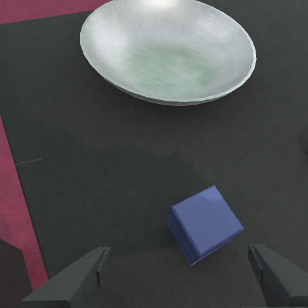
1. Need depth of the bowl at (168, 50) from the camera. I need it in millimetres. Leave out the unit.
306
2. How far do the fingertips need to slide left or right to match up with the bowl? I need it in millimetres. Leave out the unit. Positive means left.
12
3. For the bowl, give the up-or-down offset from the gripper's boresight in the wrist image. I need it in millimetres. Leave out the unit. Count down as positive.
-147
